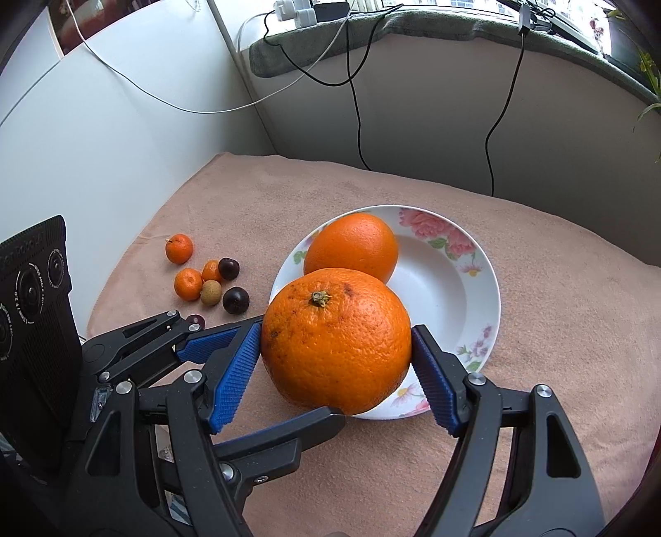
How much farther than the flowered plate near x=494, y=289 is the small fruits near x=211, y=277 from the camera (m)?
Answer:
0.107
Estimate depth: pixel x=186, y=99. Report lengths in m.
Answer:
0.348
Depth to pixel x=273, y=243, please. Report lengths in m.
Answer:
0.278
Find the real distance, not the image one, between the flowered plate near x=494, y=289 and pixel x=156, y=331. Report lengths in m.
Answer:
0.224
